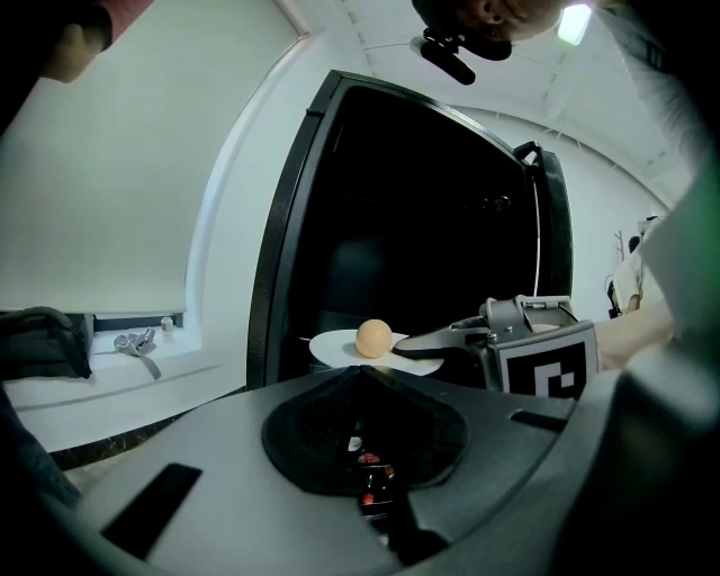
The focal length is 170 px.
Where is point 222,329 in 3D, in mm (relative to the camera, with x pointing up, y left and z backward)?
(-188, 588, -593)

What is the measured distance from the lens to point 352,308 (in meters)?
0.46

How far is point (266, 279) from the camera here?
13.9 cm

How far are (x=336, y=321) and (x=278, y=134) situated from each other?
36.02 inches

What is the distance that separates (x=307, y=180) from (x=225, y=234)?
64.0 cm

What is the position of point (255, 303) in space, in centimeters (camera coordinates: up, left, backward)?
(-1.7, 9.4, -13.8)

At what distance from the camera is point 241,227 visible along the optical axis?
60.5cm

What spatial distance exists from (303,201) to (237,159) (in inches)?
27.91

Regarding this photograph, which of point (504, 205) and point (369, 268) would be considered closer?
point (504, 205)

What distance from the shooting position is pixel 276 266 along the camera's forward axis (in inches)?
5.54

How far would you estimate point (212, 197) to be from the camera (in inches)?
19.66

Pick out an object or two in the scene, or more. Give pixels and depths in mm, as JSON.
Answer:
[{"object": "fridge", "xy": [428, 224], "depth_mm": 426}]

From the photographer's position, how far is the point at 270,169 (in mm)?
652

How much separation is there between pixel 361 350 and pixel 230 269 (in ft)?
2.27

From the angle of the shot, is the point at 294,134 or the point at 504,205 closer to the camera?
the point at 504,205

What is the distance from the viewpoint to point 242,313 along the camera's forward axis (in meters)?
0.67

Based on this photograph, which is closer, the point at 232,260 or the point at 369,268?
the point at 369,268

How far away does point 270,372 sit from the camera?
0.15 metres
